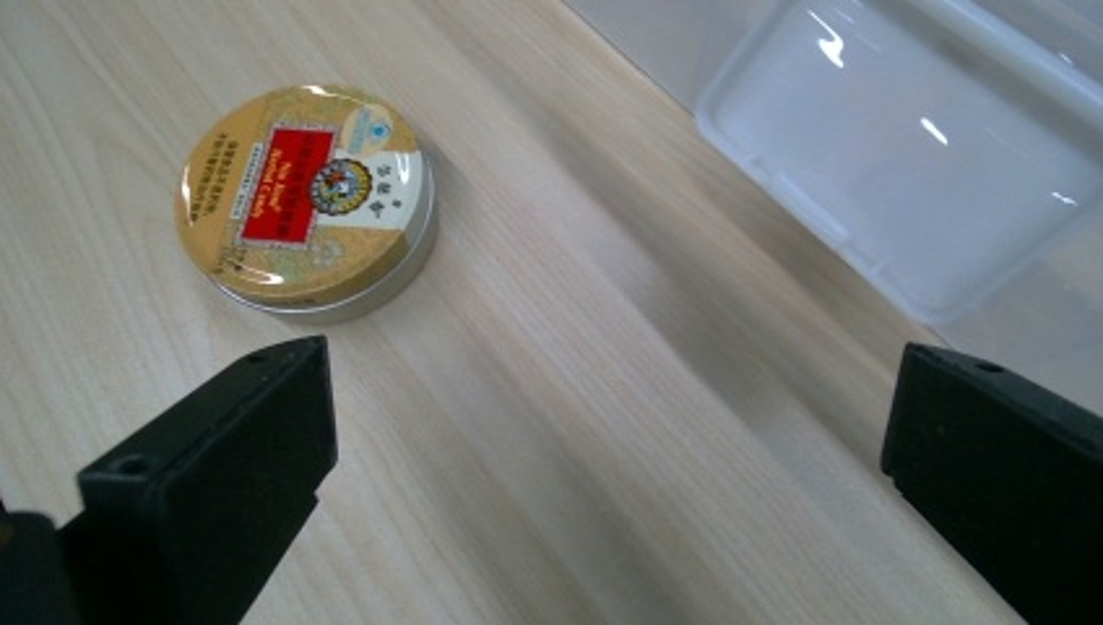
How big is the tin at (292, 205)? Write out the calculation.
True span ≈ 7.1 cm
Opposite edges: (175, 214), (432, 196)
Span in the image = √((432 - 175)² + (214 - 196)²) = 258 px
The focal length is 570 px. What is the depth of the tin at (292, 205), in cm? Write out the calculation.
Distance from the camera = focal length × true span / span in the image = 570 × 7.1 / 258 = 15.7 cm
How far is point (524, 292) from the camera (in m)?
0.170
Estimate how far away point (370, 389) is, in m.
0.160
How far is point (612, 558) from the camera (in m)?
0.144
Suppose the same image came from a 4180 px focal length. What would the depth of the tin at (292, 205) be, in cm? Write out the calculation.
Distance from the camera = focal length × true span / span in the image = 4180 × 7.1 / 258 = 115.0 cm
